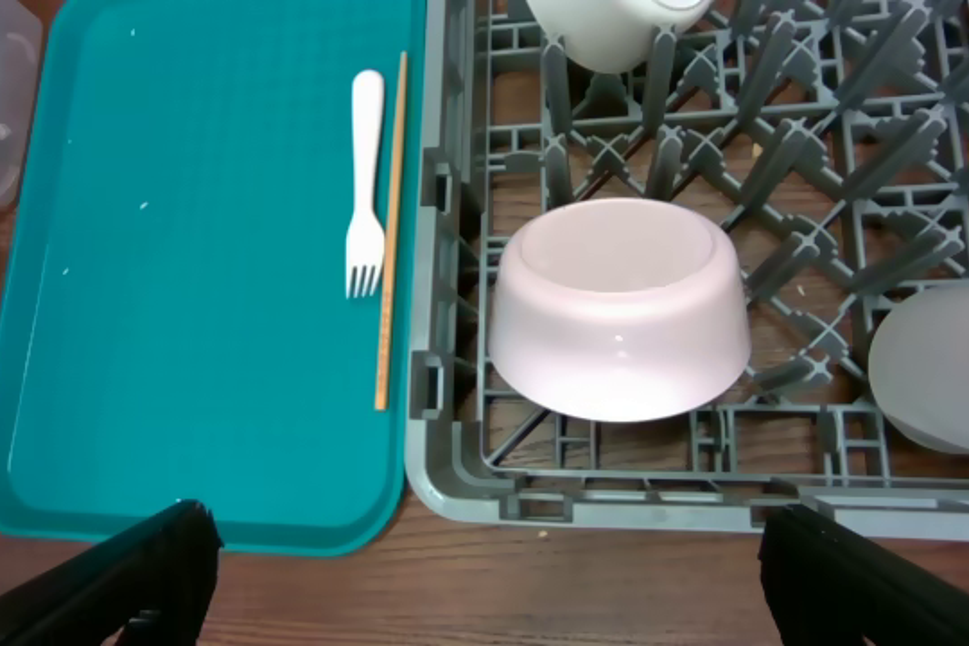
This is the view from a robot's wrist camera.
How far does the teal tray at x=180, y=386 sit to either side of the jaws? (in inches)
left 8.0 in

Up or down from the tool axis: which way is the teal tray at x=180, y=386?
down

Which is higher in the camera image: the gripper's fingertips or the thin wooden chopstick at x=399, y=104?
the thin wooden chopstick at x=399, y=104

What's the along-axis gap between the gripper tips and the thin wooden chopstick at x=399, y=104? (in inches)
13.2 in

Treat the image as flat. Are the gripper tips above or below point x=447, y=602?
above

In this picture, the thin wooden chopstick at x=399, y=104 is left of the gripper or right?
left

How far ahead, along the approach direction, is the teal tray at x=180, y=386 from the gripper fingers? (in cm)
25.5 cm

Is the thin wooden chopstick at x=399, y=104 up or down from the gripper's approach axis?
up

